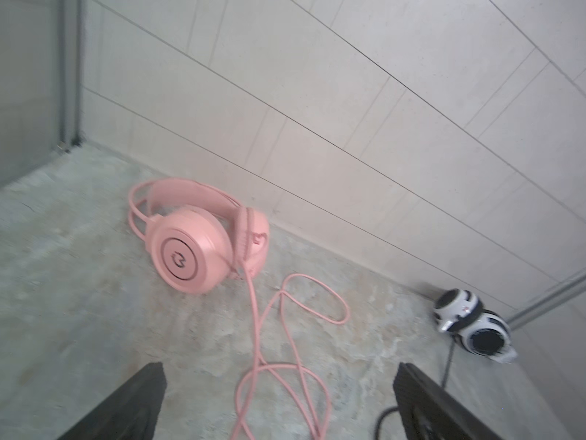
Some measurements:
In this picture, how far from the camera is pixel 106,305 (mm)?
255 mm

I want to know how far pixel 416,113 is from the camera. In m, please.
0.468 m

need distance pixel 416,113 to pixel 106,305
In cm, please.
54.7 cm

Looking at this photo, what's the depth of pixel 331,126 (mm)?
472 mm

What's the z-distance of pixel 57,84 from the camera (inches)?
15.2 in

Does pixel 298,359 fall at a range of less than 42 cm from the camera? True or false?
true

